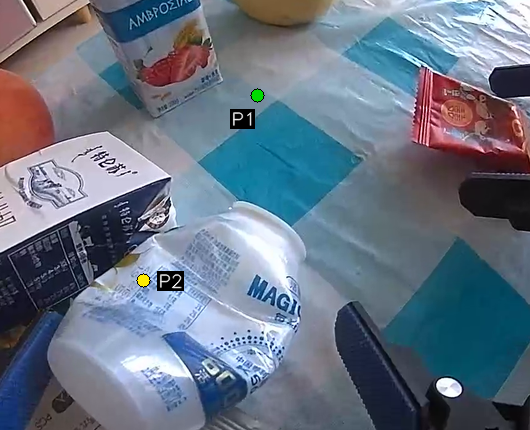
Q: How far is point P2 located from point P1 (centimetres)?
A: 12.8cm
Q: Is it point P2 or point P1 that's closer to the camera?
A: Point P2
